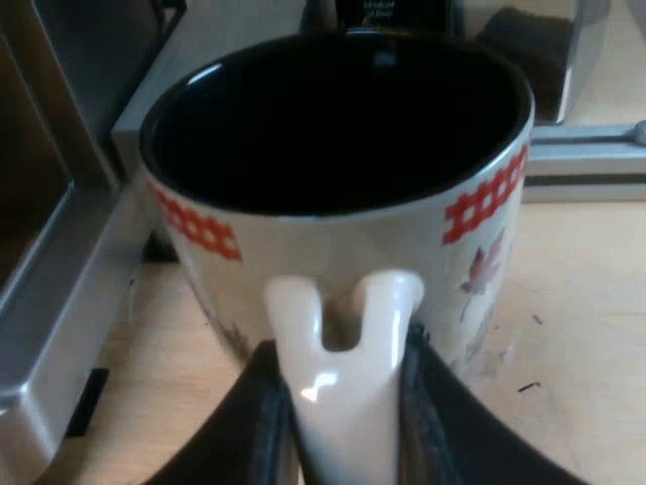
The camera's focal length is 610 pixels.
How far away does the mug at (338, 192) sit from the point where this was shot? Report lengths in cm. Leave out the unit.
18.5

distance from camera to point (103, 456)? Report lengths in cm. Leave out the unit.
26.4

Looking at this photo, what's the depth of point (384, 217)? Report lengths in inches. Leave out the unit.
4.1

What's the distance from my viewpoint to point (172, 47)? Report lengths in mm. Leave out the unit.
343

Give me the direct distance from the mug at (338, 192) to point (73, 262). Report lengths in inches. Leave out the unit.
5.9

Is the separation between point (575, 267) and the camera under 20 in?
Yes.

